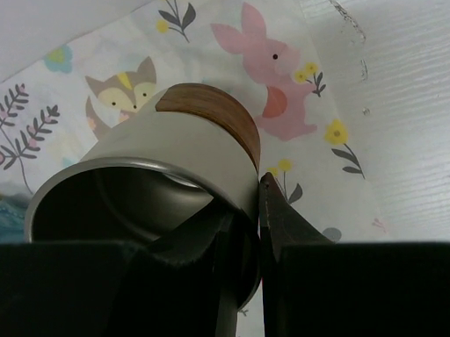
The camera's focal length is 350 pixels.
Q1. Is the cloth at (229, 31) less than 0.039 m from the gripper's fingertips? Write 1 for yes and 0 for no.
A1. 0

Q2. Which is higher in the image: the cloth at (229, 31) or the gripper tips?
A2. the cloth at (229, 31)

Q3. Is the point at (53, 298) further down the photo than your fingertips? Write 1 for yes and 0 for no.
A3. 1

